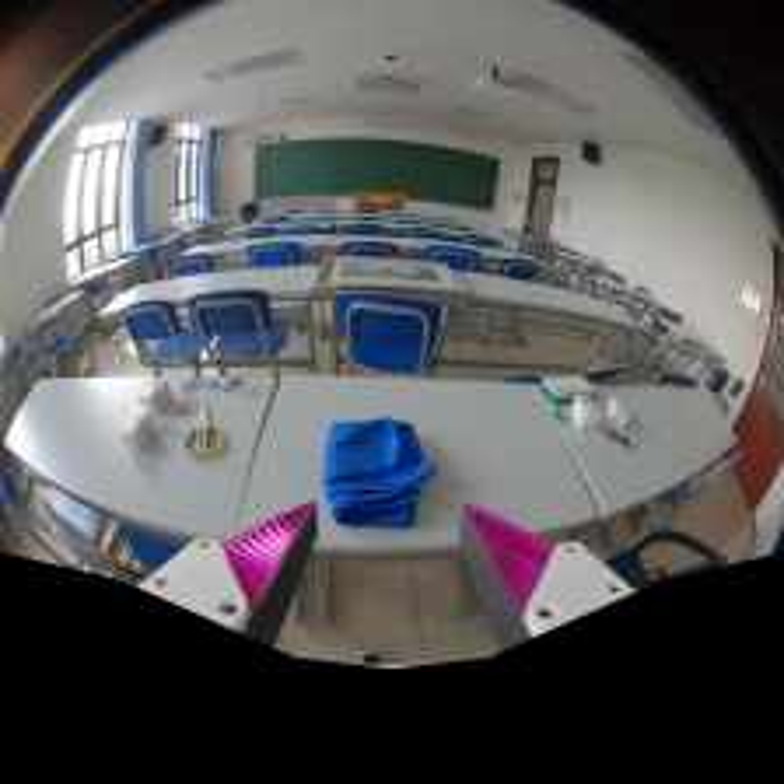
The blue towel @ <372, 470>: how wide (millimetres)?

The breadth of the blue towel @ <372, 470> is about 150 millimetres.

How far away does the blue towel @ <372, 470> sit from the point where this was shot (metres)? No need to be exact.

The blue towel @ <372, 470> is at a depth of 0.45 metres.

